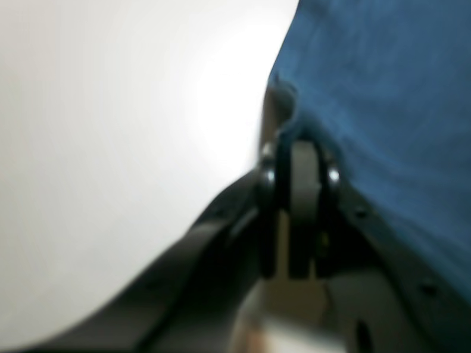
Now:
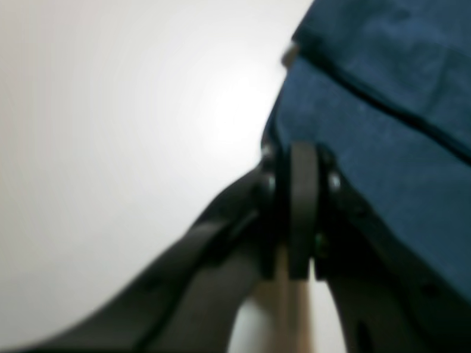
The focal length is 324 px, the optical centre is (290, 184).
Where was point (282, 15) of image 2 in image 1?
out of view
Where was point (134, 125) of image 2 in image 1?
[206, 0]
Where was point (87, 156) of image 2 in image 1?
[185, 16]
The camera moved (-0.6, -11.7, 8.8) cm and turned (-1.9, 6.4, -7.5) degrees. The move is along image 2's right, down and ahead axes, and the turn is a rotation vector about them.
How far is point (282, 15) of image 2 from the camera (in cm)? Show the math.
Same point in image 1: out of view, so can't triangulate
Depth by eye ≈ 14.7 cm
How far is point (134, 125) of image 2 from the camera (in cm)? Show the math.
Same point in image 1: (206, 0)
Lens distortion: small
With the camera's turn undone = (206, 0) rotated by (1.9, -6.4, 7.5) degrees = (191, -33)
Parallax in y = -33 - 125 = -158 px
Pixels from centre = -33 - 184 = -217 px
Depth = (focal length × move down - pixels from centre × move ahead) / parallax = (324 × (-11.7) - (-217) × 8.8) / (-158) = (-3790.8 - (-1909.6)) / (-158) = -1881.2 / (-158) = 11.9 cm
